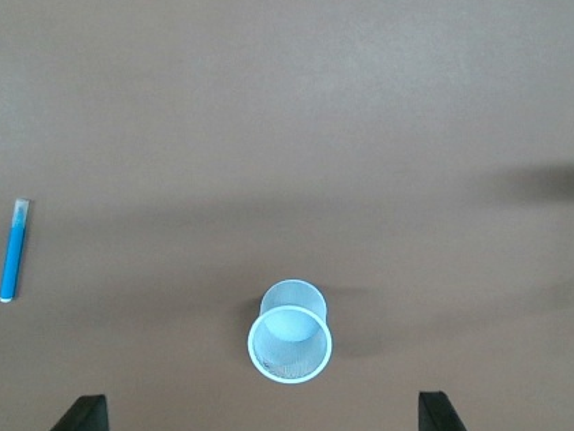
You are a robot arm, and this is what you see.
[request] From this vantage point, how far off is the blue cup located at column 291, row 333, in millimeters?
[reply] 658 mm.
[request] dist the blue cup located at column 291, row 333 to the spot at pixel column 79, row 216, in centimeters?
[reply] 29.7 cm.
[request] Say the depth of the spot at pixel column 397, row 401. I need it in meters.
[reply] 0.677 m.
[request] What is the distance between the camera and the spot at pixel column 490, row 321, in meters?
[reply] 0.653 m.
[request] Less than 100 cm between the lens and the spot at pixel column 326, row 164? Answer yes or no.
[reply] Yes.
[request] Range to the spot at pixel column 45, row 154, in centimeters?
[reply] 64.0 cm.
